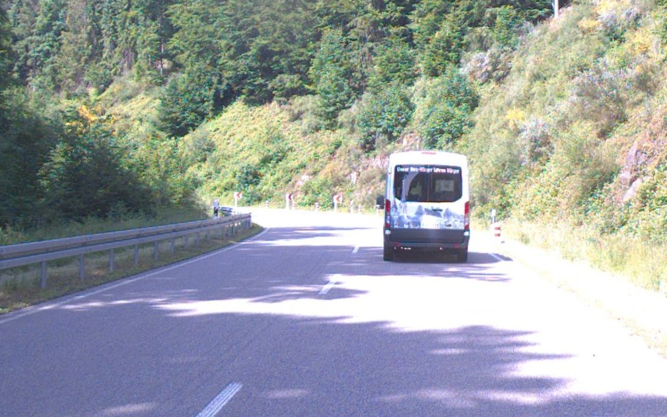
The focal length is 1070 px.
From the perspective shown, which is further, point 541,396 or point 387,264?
point 387,264

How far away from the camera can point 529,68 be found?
236ft

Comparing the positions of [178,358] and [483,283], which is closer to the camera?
[178,358]

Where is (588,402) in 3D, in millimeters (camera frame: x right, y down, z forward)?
(1909, 1387, 7852)

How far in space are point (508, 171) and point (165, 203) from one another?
18.1 meters

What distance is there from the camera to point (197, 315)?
13941 mm

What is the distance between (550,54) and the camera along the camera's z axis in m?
73.2

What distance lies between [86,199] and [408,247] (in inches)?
851

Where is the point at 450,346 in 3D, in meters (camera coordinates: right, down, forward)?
(1.19, 1.35, 10.90)

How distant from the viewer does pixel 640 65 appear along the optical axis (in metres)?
36.5

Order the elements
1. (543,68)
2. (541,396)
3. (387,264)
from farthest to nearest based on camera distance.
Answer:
(543,68), (387,264), (541,396)

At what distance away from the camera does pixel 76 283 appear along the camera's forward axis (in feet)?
62.6

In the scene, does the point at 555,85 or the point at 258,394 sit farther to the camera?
the point at 555,85

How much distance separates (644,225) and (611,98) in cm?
1370

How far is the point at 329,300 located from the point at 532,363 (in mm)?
6231

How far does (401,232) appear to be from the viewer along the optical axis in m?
23.5

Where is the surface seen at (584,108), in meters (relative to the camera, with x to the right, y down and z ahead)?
(9.01, -3.41, 37.65)

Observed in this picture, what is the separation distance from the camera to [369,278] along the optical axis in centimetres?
1968

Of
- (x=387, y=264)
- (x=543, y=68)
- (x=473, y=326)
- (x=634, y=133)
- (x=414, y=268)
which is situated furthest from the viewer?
(x=543, y=68)

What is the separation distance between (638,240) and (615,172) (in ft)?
29.6

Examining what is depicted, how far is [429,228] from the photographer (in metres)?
23.7

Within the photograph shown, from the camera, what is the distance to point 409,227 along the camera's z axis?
934 inches

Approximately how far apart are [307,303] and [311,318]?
187cm
